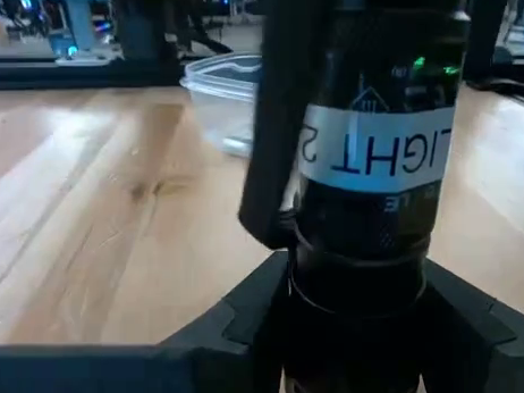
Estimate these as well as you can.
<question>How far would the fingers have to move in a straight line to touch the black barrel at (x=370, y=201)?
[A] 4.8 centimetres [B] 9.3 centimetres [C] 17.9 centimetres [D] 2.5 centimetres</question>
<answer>[A] 4.8 centimetres</answer>
